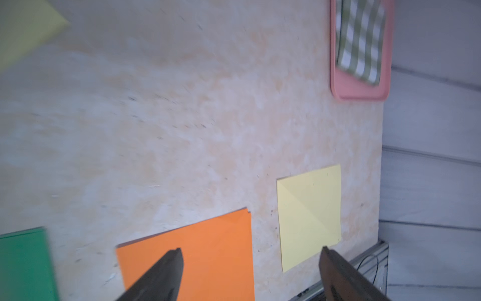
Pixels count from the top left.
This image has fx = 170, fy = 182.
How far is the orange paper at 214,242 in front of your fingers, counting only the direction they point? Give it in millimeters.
126 millimetres.

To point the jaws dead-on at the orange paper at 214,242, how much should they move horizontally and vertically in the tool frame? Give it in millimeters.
Left by 51 millimetres and down by 152 millimetres.

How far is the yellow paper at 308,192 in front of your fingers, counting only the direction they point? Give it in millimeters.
231 millimetres.

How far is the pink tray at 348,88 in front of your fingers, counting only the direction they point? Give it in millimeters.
341 millimetres.

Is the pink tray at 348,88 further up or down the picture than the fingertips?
Up.

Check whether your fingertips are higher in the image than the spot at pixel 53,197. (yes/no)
No.

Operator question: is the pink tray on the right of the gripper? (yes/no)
Yes.

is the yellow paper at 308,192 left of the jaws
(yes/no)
No.

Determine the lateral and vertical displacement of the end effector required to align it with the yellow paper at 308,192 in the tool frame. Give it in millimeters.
Right by 135 millimetres and down by 138 millimetres.

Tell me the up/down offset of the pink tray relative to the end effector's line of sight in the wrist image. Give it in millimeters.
Up by 49 millimetres.

